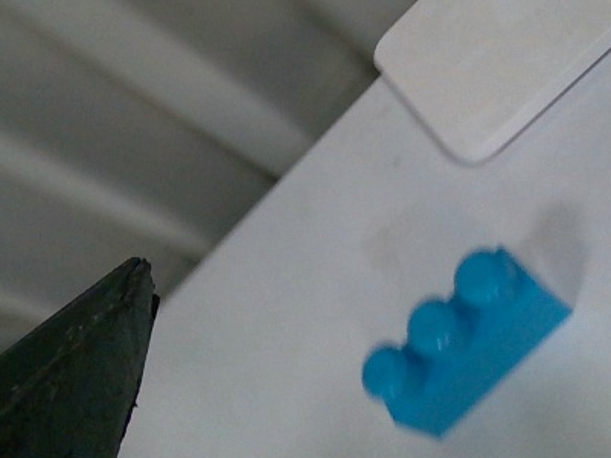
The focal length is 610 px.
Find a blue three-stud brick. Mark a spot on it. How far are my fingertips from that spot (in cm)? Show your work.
Where the fingertips would meet: pixel (401, 280), depth ≈ 10.2 cm
Blue three-stud brick: pixel (470, 337), depth ≈ 29.2 cm
Ahead = object depth − fingertip depth = 29.2 − 10.2 = 19.0 cm
Right of the fingertips ≈ 5.3 cm
Down from the fingertips ≈ 6.2 cm
Distance = √(ahead² + right² + down²) = √(19.0² + 5.3² + 6.2²) = 20.7 cm
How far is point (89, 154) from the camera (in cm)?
53.6
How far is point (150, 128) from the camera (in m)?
0.57
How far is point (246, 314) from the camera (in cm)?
48.8
